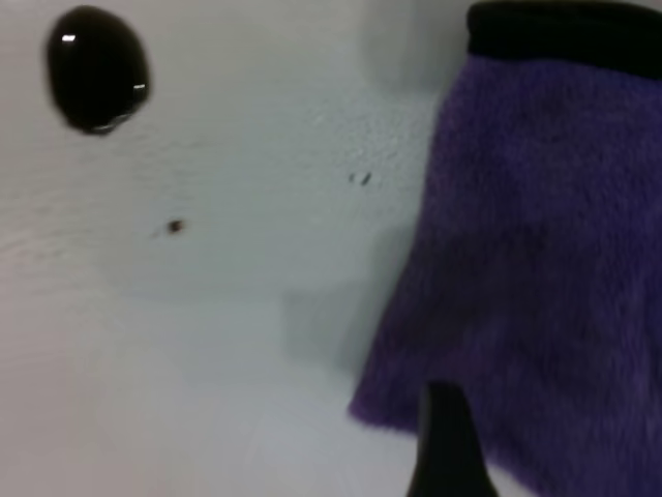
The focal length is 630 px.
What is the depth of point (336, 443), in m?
0.192
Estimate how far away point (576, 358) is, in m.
0.171
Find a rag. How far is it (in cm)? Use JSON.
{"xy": [538, 259], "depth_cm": 17.0}
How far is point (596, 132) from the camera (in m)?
0.162
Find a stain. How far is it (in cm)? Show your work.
Position in the image: (98, 66)
Endpoints: (58, 19), (130, 117)
Size in pixels = sqrt((130 - 58)**2 + (117 - 19)**2) = 122 px
Physical size ~ 3.2 cm
Depth = focal length * physical size / size in pixels = 630 * 3.2 / 122 = 16.5 cm
